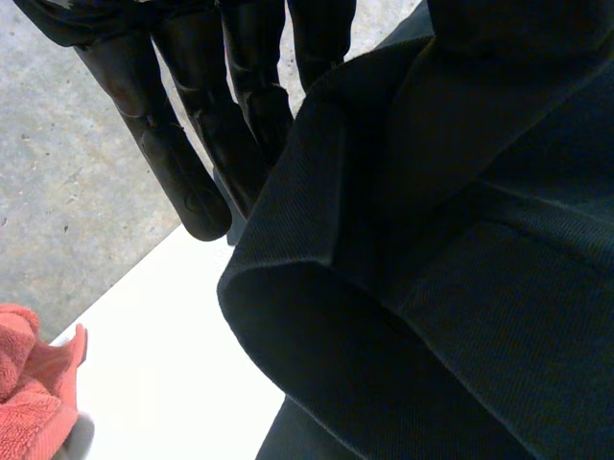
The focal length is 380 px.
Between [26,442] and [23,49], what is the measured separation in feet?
1.48

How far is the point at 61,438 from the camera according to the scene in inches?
9.16

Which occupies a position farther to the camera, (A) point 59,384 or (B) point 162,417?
(A) point 59,384

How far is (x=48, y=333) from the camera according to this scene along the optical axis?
20.15 inches

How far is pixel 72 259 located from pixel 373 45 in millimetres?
609

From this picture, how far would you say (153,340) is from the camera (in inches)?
12.84

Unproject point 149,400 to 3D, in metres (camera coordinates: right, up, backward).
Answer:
(-0.110, -0.116, -0.260)

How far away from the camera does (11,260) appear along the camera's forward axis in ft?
1.57

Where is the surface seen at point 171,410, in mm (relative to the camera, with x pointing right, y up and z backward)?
(-87, -113, -238)

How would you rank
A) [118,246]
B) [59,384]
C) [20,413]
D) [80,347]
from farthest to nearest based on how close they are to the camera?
[118,246] → [80,347] → [59,384] → [20,413]

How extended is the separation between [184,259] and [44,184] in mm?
222

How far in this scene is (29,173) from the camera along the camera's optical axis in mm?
472

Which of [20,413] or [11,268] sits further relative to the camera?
[11,268]

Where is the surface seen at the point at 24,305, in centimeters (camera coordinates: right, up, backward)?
(-37.5, -9.5, -49.3)

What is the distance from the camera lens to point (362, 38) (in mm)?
672

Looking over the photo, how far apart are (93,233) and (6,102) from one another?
185 millimetres

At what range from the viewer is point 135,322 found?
38.1 cm

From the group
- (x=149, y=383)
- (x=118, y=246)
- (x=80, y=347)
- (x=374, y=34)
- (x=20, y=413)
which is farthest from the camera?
(x=374, y=34)

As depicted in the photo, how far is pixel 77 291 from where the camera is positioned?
52.1 centimetres

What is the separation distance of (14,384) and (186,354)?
0.15 m

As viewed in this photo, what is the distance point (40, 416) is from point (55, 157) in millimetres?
364

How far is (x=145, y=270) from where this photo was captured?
0.50m
